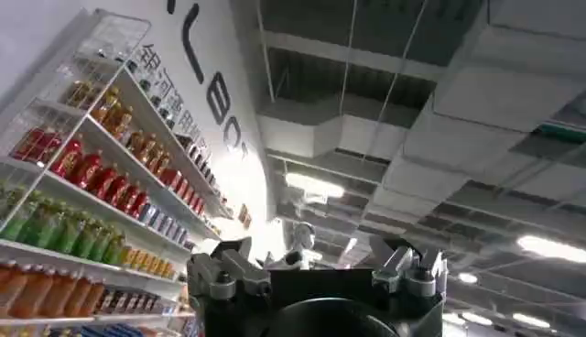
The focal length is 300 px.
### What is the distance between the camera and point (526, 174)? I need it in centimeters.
454

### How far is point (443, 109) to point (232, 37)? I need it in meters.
2.54

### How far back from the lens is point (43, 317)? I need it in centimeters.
141

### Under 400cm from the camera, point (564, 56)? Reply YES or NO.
YES.

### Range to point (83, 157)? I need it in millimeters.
1533

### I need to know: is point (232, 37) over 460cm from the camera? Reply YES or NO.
NO.

